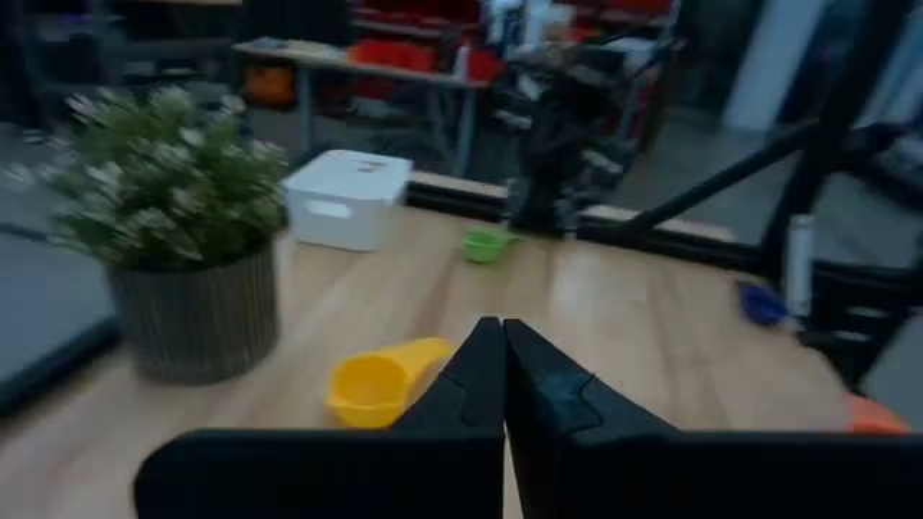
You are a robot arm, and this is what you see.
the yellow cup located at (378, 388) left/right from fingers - left: 8.5 cm
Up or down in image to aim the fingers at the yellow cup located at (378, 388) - down
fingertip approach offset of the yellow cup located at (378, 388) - 24.5 cm
